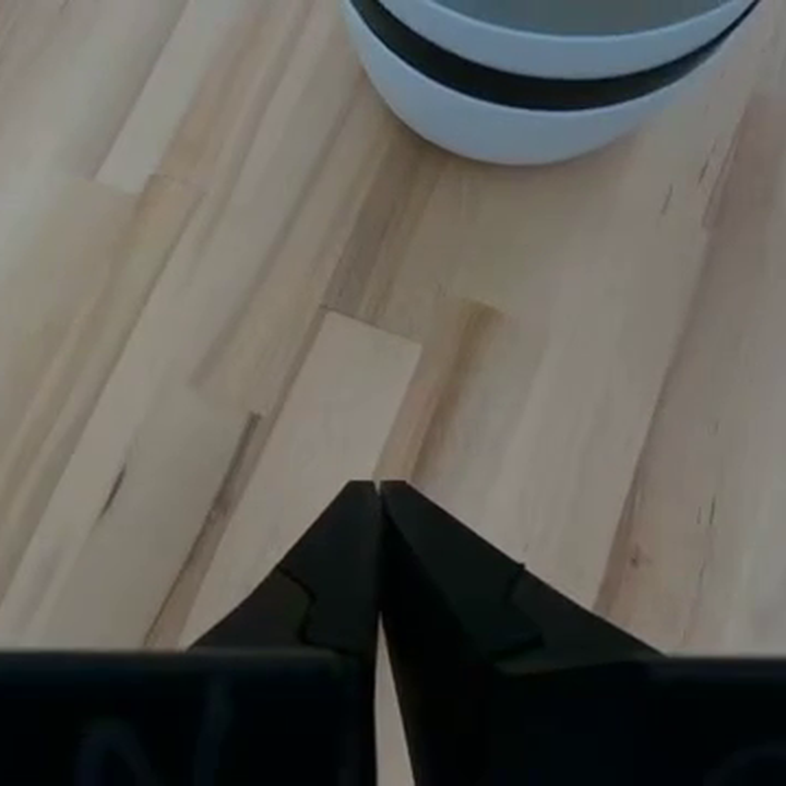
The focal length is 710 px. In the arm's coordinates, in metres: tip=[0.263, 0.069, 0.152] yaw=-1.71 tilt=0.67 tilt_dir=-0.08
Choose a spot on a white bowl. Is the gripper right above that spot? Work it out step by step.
White bowl: pixel (533, 53)
Where the gripper would land: (374, 586)
Gap right in the image: about 0.052 m
Gap up in the image: about 0.151 m
Image right, in the arm's axes = (cos(yaw), sin(yaw)) = (cos(-1.71), sin(-1.71)) = (-0.139, -0.990)
Image up, in the arm's axes = (-sin(yaw), cos(yaw)) = (0.990, -0.139)
Move = gap right * image right + gap up * image up = 0.052 * (-0.139, -0.990) + 0.151 * (0.990, -0.139) = (0.142, -0.072) m
New position = tip + move = (0.263, 0.069) + (0.142, -0.072) = (0.405, -0.003) m
Length of the move = sqrt(0.142^2 + (-0.072)^2) = 0.159 m
Lined up (within 0.02 m)? 0.159 >= 0.02, so no
